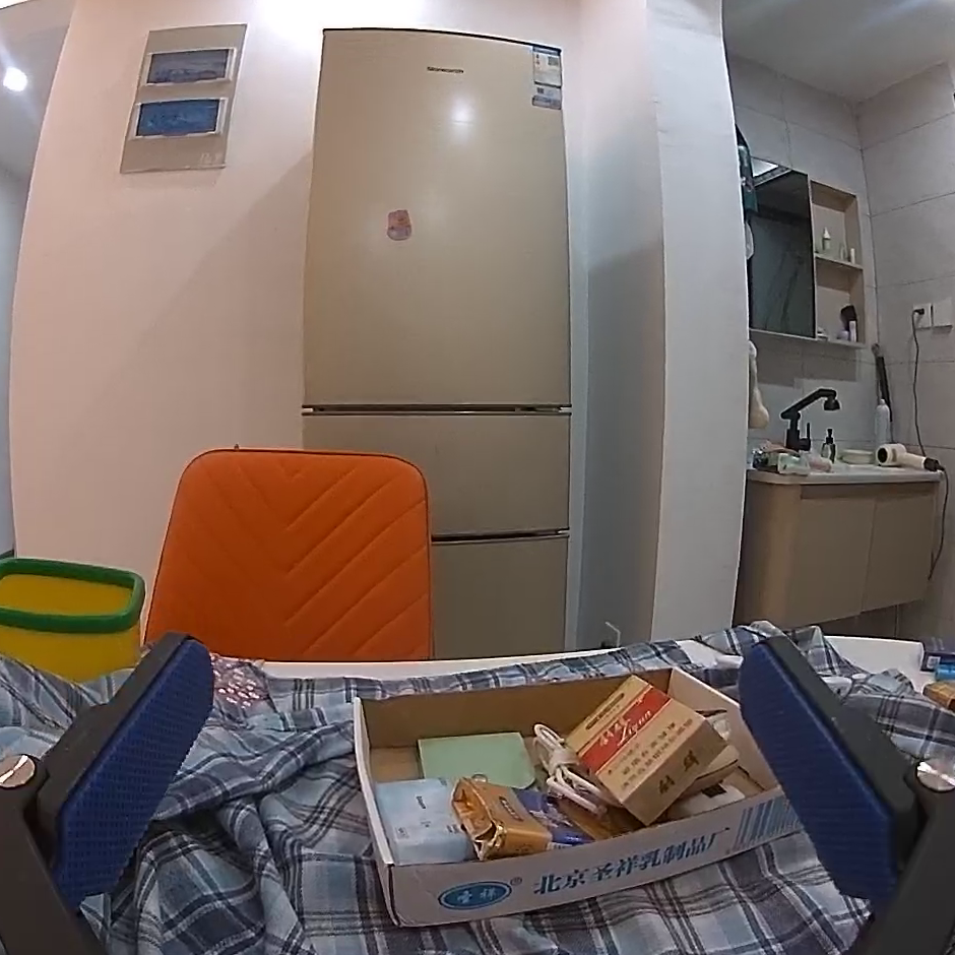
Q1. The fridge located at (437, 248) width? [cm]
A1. 51.5 centimetres.

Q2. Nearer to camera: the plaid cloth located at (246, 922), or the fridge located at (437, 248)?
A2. The plaid cloth.

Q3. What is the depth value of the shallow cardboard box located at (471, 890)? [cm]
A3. 22.0 centimetres.

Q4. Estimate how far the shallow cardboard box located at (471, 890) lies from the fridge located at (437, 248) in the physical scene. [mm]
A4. 1105 millimetres.

